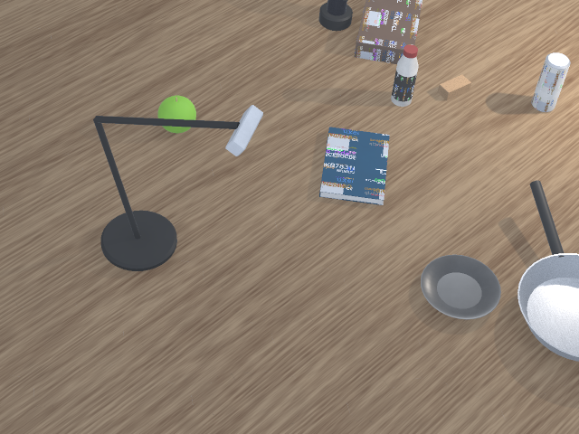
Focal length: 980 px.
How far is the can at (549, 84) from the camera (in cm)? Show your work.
Real size ≈ 13.5 cm
Edge pixels: (540, 110), (560, 54)
Apparent size = √((560 - 540)² + (110 - 54)²) = 59 px
Distance = focal length · real size / apparent size = 980 · 13.5 / 59 = 224.2 cm
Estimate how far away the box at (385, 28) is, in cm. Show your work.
Real size ≈ 13.3 cm
Edge pixels: (360, 24), (416, 33)
Apparent size = √((416 - 360)² + (33 - 24)²) = 57 px
Distance = focal length · real size / apparent size = 980 · 13.3 / 57 = 228.7 cm
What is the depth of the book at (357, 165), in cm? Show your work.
Real size ≈ 12.9 cm
Edge pixels: (323, 161), (385, 170)
Apparent size = √((385 - 323)² + (170 - 161)²) = 63 px
Distance = focal length · real size / apparent size = 980 · 12.9 / 63 = 200.7 cm
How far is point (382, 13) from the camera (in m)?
2.331
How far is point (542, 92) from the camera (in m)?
2.165
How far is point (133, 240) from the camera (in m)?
1.872
